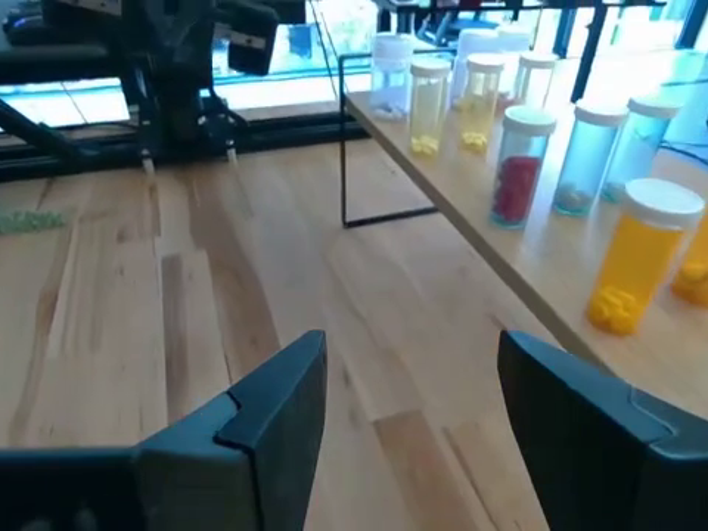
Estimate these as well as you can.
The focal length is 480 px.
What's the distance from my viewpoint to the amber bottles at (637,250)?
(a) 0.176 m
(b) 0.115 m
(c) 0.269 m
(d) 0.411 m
a
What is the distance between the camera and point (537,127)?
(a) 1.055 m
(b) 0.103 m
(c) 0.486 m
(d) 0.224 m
d
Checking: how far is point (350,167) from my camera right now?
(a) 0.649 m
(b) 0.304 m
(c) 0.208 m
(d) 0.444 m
a
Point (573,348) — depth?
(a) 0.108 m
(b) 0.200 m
b
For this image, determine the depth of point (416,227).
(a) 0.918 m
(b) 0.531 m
b
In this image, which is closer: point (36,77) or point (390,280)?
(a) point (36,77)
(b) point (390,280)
b
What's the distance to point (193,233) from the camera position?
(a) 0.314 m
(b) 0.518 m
b
